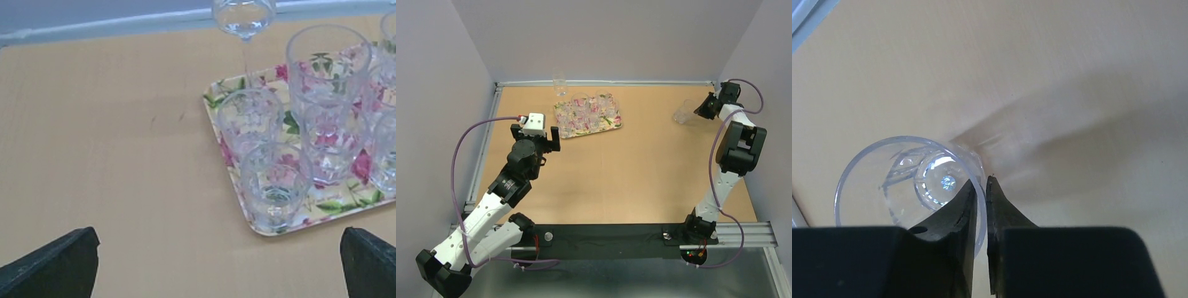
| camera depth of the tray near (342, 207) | 449 millimeters |
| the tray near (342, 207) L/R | right |
